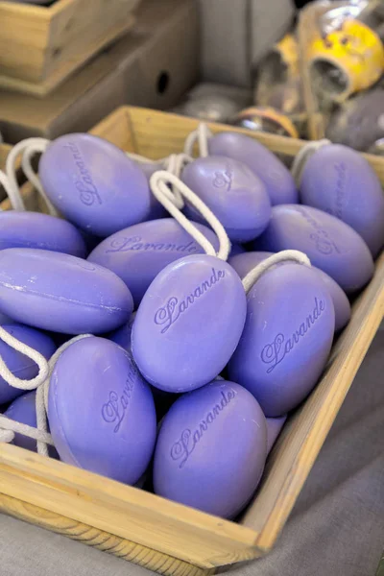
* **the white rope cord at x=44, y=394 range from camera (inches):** 23.2
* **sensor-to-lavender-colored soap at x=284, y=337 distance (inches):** 23.5
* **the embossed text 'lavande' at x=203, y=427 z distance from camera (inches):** 22.2
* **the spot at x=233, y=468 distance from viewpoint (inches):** 21.9
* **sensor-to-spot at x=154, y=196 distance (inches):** 27.7
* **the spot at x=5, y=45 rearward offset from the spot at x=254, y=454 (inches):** 9.5
